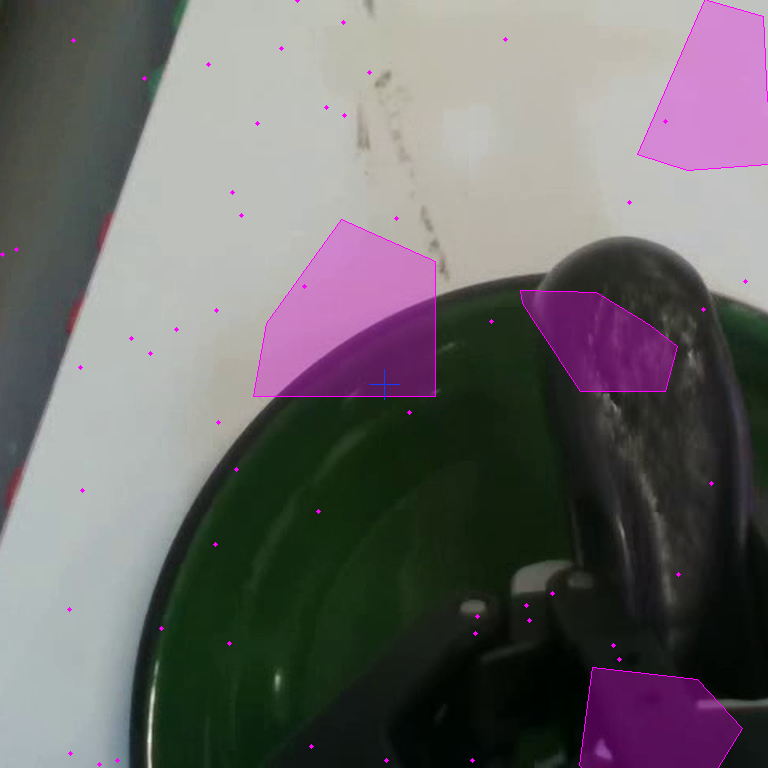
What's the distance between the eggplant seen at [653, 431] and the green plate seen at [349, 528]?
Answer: Close to 0.133 meters.
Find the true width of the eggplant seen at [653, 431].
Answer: Around 0.032 meters, I'd say.
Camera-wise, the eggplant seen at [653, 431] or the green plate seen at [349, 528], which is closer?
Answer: Pretty sure it's the eggplant.
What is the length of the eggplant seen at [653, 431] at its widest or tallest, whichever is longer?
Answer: 0.076 meters.
